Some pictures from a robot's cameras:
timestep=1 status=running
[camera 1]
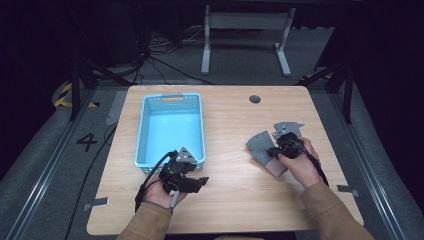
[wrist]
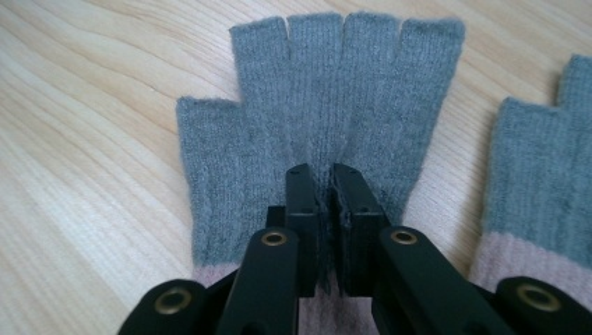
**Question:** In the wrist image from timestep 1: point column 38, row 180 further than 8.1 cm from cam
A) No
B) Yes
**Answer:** B

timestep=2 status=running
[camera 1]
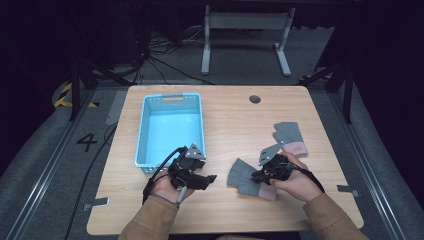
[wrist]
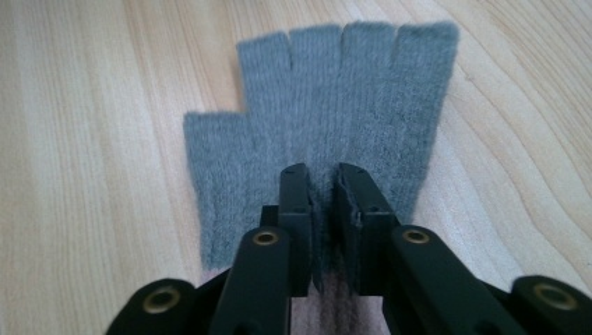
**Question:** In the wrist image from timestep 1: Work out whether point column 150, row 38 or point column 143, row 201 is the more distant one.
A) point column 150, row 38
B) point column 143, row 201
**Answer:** A

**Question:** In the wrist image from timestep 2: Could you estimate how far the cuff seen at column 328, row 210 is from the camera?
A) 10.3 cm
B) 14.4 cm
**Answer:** A

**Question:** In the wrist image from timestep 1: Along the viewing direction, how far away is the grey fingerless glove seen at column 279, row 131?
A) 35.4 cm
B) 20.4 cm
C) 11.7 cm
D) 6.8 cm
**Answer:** C

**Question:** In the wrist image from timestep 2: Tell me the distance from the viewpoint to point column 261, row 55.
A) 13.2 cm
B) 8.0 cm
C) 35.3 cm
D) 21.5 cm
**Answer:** A

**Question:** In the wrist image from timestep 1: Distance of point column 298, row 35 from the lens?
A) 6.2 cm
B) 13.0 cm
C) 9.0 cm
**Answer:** B

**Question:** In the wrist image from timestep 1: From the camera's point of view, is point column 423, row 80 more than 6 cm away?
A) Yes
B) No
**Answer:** A

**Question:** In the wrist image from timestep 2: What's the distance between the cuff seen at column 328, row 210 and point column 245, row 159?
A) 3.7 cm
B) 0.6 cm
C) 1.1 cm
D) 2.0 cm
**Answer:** A

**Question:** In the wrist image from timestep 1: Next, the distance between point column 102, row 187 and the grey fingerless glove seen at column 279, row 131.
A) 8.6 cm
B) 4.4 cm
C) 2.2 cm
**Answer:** A

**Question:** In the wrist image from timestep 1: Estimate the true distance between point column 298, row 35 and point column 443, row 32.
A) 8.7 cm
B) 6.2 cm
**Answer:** B

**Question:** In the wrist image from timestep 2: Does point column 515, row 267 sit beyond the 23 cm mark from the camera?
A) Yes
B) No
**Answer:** B

